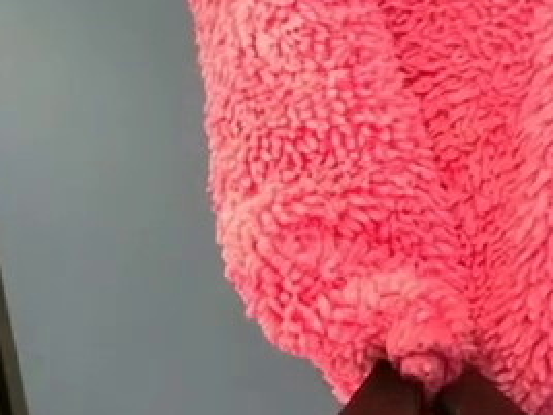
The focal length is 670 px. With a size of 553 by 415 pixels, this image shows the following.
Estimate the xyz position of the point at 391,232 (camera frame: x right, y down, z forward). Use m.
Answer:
(0.019, 0.004, 0.110)

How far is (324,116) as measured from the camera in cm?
12.1

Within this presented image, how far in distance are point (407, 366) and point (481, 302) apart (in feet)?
0.081

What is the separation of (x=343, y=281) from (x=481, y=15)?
0.065m

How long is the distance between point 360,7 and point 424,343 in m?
0.069

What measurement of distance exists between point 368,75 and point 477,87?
2.4 centimetres

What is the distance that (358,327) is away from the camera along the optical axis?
10.1cm

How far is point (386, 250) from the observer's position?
109mm

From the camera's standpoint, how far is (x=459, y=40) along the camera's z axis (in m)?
0.136

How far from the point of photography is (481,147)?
12.5 cm

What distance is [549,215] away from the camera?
108 mm

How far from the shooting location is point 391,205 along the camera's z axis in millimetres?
112

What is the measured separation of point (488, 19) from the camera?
0.133 m

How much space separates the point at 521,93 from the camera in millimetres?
123

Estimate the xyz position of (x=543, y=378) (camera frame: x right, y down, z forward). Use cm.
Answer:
(4.3, 2.8, 10.1)

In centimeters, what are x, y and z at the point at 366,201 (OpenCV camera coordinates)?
(1.5, -0.1, 11.3)
